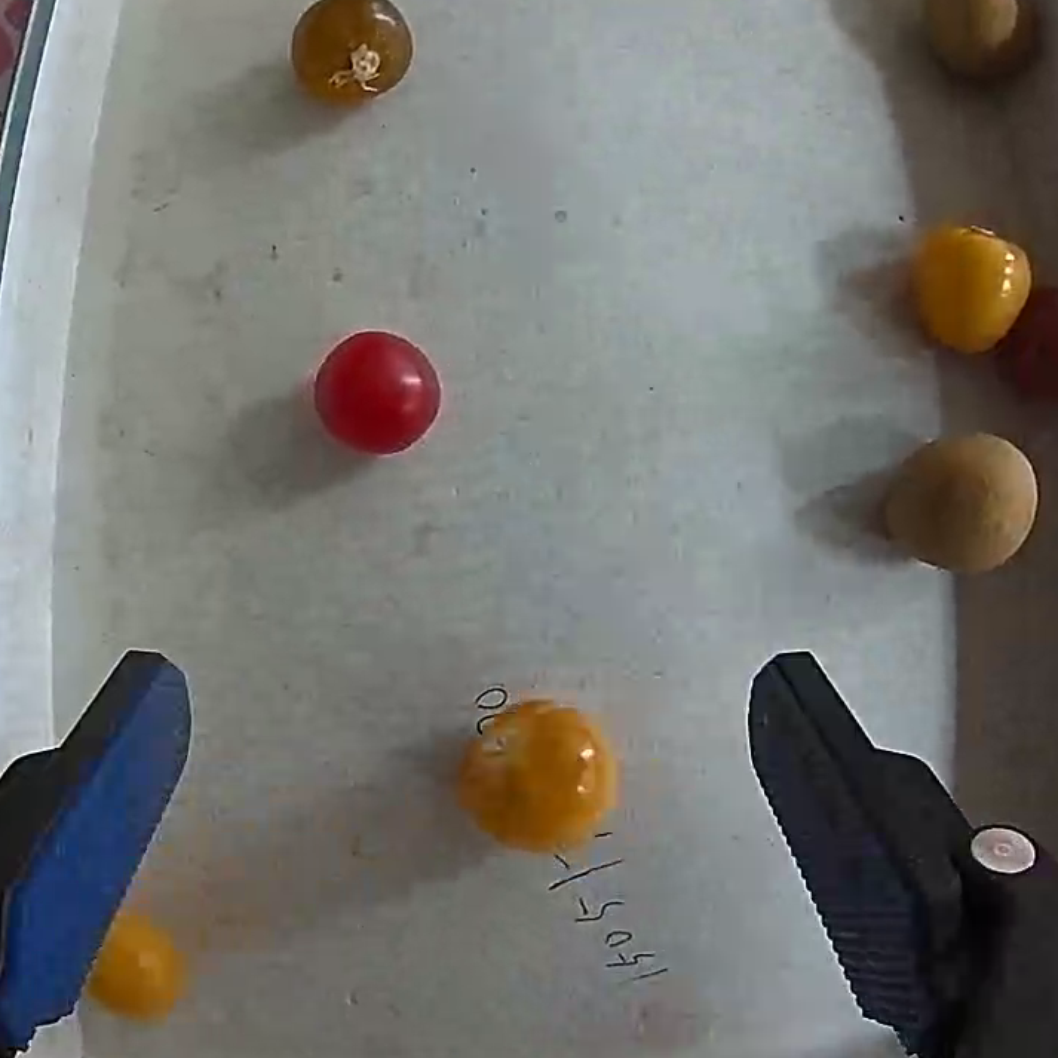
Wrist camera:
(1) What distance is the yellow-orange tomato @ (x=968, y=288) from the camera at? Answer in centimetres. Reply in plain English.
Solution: The range from the camera to the yellow-orange tomato @ (x=968, y=288) is 14.8 centimetres.
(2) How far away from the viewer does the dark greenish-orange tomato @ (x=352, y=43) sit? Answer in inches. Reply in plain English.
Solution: From the lens, the dark greenish-orange tomato @ (x=352, y=43) is about 6.2 inches away.
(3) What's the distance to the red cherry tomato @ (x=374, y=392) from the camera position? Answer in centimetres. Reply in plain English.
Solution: From the lens, the red cherry tomato @ (x=374, y=392) is about 14.7 centimetres away.
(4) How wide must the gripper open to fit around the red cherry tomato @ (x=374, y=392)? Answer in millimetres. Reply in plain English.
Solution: The red cherry tomato @ (x=374, y=392) measures 21 millimetres across.
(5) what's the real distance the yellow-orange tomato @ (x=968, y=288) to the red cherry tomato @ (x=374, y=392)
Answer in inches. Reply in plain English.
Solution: Going straight from the yellow-orange tomato @ (x=968, y=288) to the red cherry tomato @ (x=374, y=392) covers 4.2 inches.
